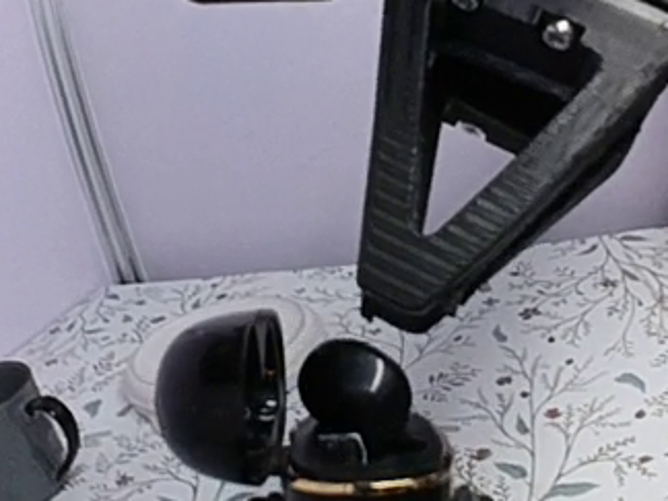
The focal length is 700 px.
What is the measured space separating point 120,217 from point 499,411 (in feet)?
2.072

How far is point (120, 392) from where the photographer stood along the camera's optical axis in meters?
0.607

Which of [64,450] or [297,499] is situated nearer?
[297,499]

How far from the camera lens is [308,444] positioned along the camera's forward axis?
87 millimetres

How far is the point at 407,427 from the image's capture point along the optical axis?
0.092m

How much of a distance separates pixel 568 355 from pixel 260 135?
1.489 ft

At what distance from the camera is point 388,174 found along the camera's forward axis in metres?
0.137

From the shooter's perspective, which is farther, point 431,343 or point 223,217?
point 223,217

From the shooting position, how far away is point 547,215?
0.435 feet

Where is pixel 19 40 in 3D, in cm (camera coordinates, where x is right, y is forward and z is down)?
(-39.8, 79.5, -25.4)

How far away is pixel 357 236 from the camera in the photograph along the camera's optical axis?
0.811 m

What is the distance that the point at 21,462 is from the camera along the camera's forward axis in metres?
0.446

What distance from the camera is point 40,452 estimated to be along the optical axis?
0.458 m

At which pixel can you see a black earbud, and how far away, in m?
(357,396), 0.091 m

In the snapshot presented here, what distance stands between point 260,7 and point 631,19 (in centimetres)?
66.7

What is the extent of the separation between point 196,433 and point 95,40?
0.845 metres

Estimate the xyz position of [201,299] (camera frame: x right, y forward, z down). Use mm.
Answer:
(-149, 780, 57)

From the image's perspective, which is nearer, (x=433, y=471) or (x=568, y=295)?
(x=433, y=471)
